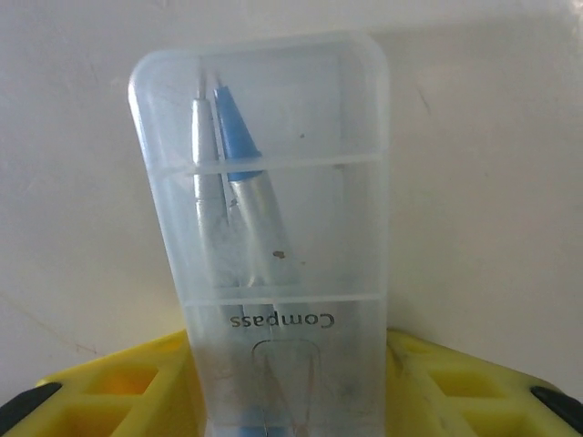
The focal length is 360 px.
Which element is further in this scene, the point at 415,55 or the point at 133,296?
the point at 133,296

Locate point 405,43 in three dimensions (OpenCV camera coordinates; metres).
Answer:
(0.022, -0.032, 0.065)

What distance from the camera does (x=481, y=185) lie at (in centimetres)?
7.4

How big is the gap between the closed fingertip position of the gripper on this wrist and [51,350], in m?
0.071

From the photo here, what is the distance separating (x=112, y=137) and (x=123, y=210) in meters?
0.017

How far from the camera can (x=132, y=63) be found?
7.0cm

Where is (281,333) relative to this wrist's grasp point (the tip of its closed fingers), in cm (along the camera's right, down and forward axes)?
(-0.3, -0.9, -1.7)

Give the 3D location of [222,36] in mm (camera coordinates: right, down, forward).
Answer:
(-12, -34, 67)

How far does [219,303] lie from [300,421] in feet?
0.120

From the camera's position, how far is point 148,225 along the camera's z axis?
0.082 m

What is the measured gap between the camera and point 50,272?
0.299 ft

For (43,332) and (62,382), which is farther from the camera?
(43,332)

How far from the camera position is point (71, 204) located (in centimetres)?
8.3

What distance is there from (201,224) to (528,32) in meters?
0.069

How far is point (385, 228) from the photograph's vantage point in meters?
0.074

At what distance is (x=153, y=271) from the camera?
0.088 m

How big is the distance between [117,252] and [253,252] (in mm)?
39

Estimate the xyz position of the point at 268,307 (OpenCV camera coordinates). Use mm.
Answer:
(-4, 19, 75)

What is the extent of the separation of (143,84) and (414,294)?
74mm

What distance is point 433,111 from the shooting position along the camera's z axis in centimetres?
7.0

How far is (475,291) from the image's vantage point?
8.4cm

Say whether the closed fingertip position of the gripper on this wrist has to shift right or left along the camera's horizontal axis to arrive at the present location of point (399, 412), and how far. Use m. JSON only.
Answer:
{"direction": "right", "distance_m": 0.021}

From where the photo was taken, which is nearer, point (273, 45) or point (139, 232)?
point (273, 45)

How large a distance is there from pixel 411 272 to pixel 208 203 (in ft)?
0.162
